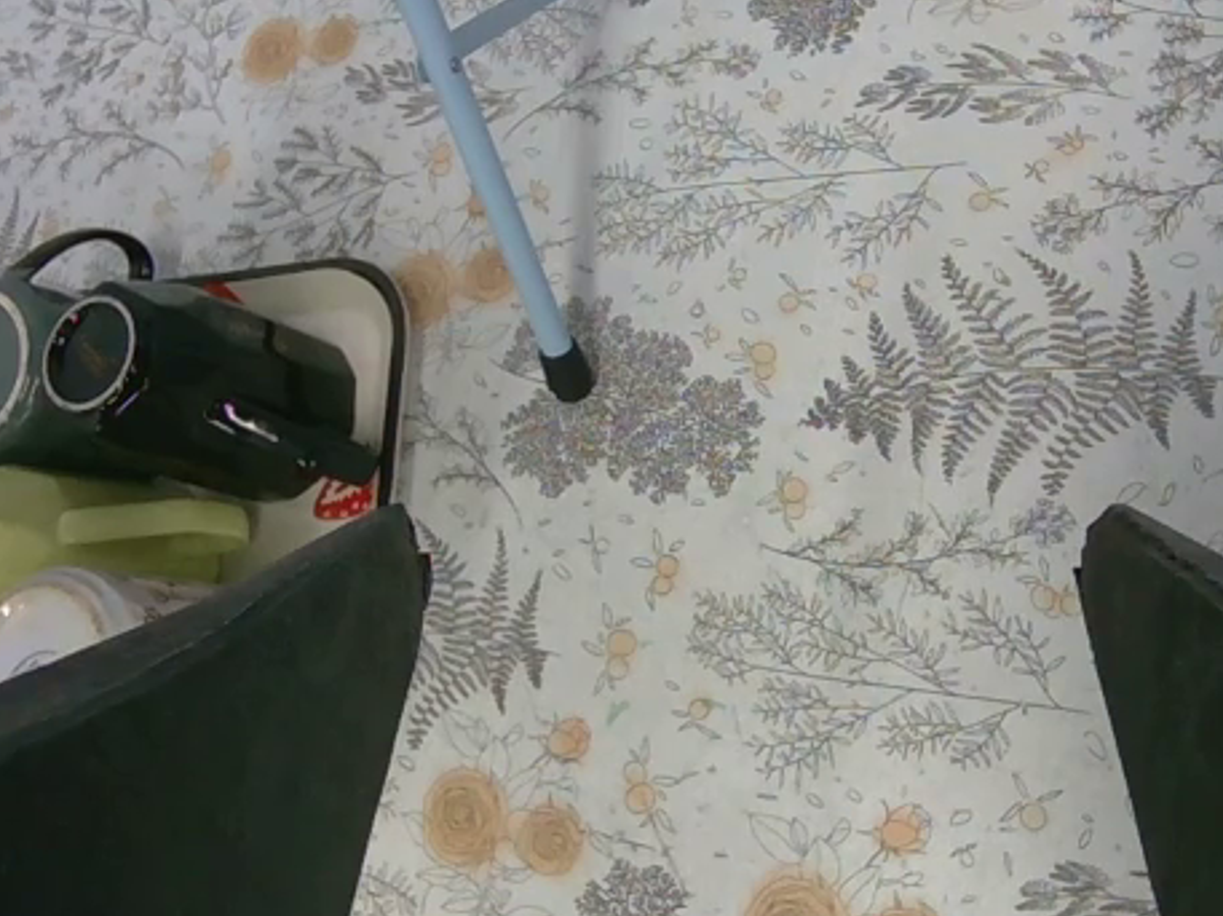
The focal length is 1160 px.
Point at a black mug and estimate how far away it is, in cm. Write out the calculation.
Position in the image: (212, 392)
Edges: (192, 482), (237, 306)
Size in the image = √((237 − 192)² + (482 − 306)²) = 182 px
Physical size ≈ 7.5 cm
Distance = focal length × physical size / size in the image = 1160 × 7.5 / 182 = 47.8 cm
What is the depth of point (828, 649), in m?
0.446
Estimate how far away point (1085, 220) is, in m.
0.455
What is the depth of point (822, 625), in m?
0.449
